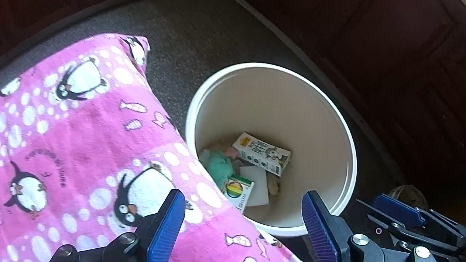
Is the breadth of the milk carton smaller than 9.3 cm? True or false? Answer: true
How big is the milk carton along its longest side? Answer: 12.5 cm
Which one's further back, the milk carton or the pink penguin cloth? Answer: the milk carton
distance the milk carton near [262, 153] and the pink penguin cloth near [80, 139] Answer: 37.2 cm
